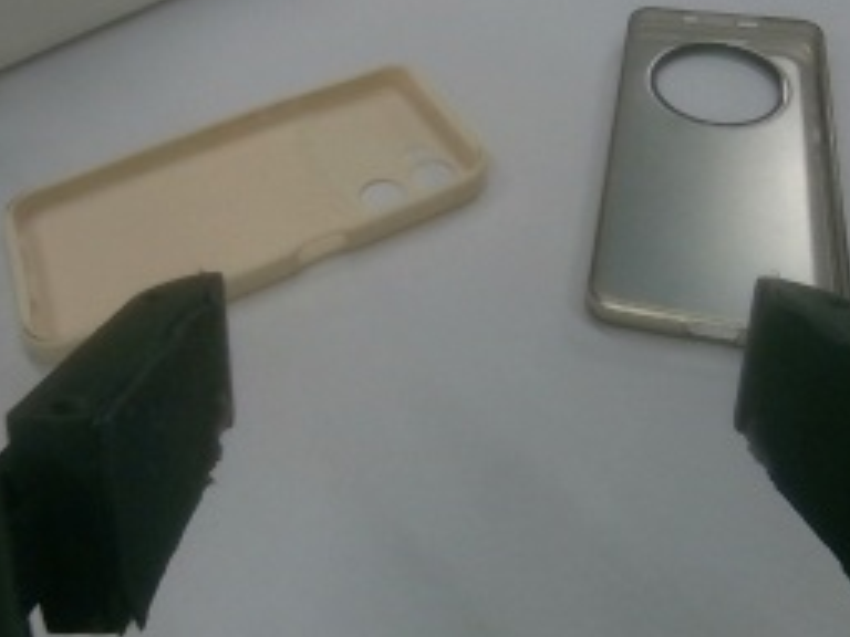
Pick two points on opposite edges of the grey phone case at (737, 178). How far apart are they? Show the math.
Real size ≈ 7.9 cm
Endpoints: (604, 168), (839, 187)
Apparent size = √((839 - 604)² + (187 - 168)²) = 236 px
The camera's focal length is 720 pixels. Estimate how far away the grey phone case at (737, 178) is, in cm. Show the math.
Distance from the camera = focal length × real size / apparent size = 720 × 7.9 / 236 = 24.1 cm
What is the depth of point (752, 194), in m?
0.250
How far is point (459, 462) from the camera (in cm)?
19.8
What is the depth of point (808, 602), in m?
0.169
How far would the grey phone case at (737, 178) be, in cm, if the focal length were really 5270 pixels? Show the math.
Distance from the camera = focal length × real size / apparent size = 5270 × 7.9 / 236 = 176.4 cm
